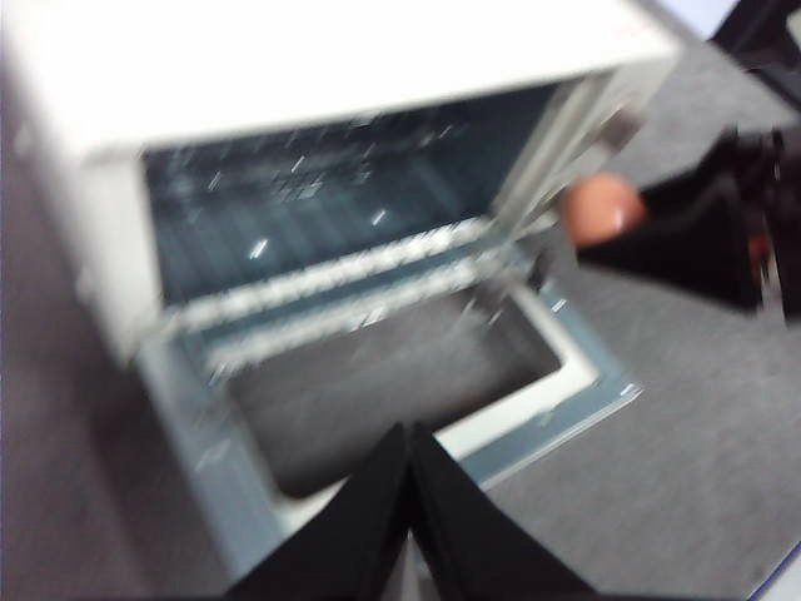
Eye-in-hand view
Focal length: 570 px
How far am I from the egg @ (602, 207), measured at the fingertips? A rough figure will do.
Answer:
10 in
